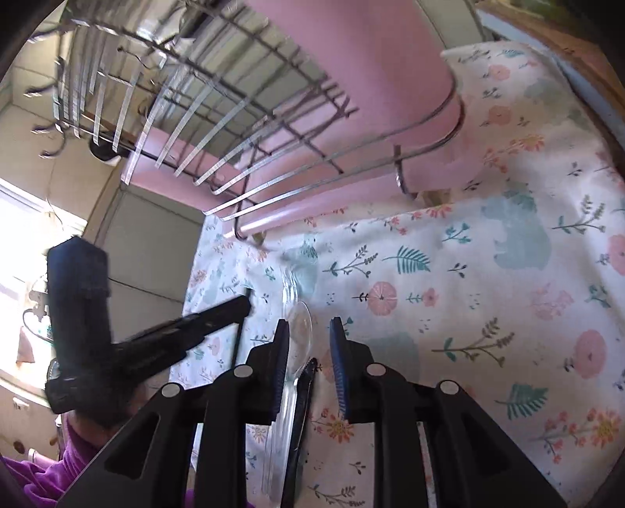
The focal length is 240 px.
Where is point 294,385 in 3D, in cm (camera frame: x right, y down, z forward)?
(-1.2, 8.8, 16.2)

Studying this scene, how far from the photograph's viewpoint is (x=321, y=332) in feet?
0.546

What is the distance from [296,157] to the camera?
19.7cm

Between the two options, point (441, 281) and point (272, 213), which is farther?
point (272, 213)

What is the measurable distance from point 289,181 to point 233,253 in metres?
0.139

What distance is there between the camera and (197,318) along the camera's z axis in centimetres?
15.1

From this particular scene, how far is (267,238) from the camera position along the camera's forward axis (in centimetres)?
25.1

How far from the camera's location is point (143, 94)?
1024 mm

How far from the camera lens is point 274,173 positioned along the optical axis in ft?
0.699

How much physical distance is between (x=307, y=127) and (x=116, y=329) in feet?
2.923

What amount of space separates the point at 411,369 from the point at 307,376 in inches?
3.00

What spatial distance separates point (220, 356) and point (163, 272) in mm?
749

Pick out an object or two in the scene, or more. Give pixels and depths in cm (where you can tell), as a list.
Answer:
- black utensil (301, 406): 15.0 cm
- clear plastic spoon (299, 336)

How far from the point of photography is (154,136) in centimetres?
16.1

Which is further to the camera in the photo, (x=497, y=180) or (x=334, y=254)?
(x=334, y=254)

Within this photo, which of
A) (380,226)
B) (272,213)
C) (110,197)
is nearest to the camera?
(380,226)

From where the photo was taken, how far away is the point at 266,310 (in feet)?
0.705

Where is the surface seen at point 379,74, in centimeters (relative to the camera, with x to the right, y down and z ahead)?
(2.8, -7.9, 7.3)
